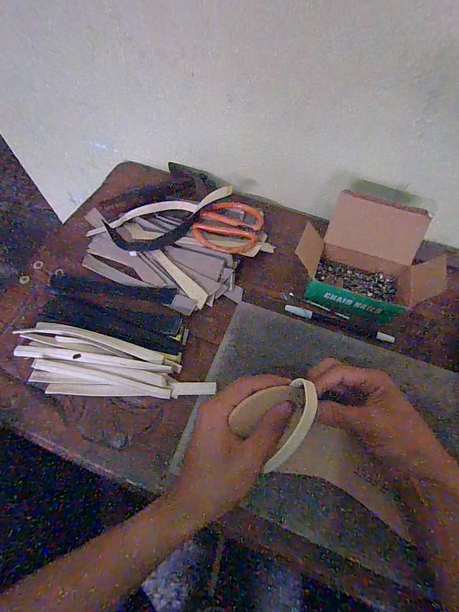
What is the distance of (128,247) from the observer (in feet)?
1.311

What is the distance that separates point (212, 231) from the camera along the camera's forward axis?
0.417 m

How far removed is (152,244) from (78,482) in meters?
0.297

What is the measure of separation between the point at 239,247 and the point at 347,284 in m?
0.162

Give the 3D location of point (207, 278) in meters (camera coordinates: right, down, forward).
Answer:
(-0.029, -0.038, 0.386)

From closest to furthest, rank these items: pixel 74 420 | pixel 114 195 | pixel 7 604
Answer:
pixel 7 604, pixel 74 420, pixel 114 195

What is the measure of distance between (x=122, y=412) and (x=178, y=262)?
8.01 inches

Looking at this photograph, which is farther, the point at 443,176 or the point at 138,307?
the point at 443,176

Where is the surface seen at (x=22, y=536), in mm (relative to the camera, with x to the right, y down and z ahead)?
(-187, 208, 255)

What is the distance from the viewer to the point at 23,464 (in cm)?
27.5

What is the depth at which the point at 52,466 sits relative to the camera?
0.288m

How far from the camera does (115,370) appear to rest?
1.110ft

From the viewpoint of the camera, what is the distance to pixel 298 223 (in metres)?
0.464

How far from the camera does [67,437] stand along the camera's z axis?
305 mm

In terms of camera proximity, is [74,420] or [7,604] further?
[74,420]

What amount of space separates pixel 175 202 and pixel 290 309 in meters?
0.232

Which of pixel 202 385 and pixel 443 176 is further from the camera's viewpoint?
pixel 443 176

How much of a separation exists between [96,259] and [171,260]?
0.113m

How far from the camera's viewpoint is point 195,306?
376 millimetres

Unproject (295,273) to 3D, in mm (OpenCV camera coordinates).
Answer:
(98, -49, 419)

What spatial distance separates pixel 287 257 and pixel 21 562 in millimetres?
440

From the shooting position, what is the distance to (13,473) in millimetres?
268

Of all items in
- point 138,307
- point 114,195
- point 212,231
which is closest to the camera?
point 138,307
